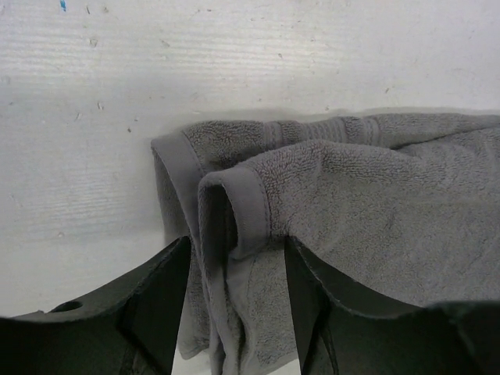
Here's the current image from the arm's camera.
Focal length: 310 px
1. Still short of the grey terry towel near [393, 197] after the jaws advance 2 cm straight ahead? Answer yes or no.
Yes
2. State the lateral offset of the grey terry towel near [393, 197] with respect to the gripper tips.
9.4 cm to the right
